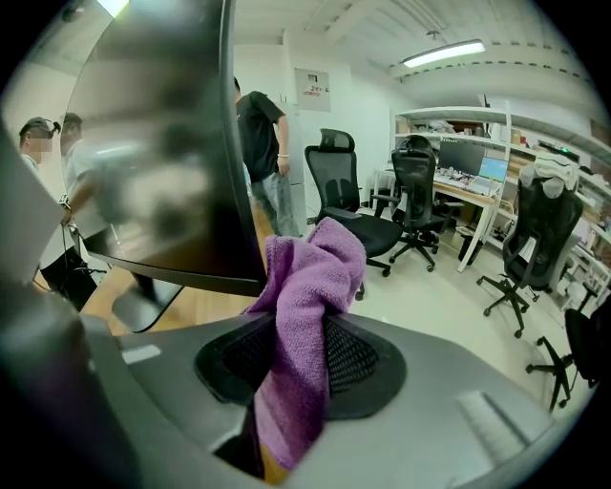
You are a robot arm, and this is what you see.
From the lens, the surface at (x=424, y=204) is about 86 centimetres away.
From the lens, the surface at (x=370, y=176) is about 220 centimetres away.
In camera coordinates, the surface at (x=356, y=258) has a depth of 10 centimetres.
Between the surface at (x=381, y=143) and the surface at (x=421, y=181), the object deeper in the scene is the surface at (x=381, y=143).
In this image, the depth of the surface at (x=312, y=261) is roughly 10 centimetres.
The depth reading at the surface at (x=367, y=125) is 167 centimetres.
